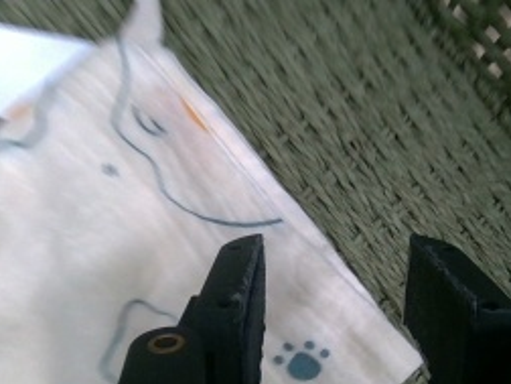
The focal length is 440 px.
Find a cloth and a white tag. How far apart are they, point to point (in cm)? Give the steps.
Cloth: pixel (57, 238), depth ≈ 14.1 cm
White tag: pixel (3, 57), depth ≈ 14.6 cm
Offset across the image ≈ 6.4 cm
Depth offset = 14.6 - 14.1 = 0.5 cm
Straight-line distance = √(offset across the image² + depth offset²) = √(6.4² + 0.5²) = 6.4 cm
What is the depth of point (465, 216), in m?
0.173
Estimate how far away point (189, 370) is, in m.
0.063
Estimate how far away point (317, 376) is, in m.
0.154
